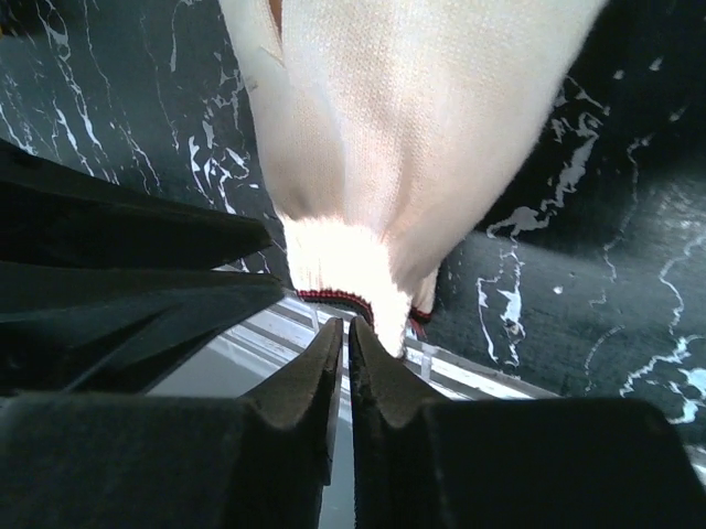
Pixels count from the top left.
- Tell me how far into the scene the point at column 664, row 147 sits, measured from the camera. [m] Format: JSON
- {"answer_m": 0.119}
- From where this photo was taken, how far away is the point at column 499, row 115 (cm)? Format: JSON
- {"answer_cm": 12.1}
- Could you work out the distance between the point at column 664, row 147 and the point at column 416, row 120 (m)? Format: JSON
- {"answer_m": 0.070}
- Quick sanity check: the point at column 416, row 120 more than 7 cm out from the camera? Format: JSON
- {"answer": true}
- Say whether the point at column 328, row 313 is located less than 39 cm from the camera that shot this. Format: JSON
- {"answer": true}
